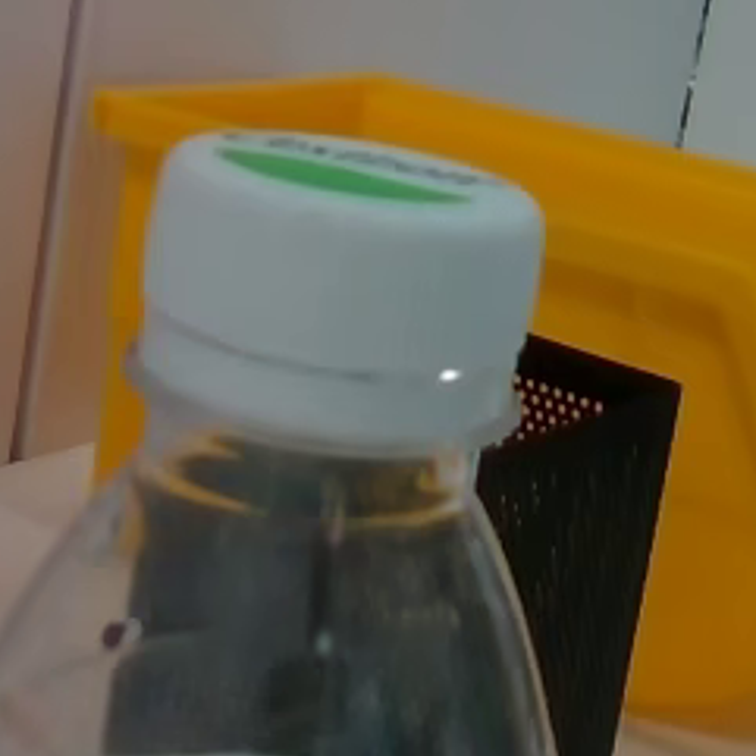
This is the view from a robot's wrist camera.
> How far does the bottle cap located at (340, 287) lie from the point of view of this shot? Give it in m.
0.144 m
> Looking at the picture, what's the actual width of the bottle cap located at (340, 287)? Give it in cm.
3.0 cm
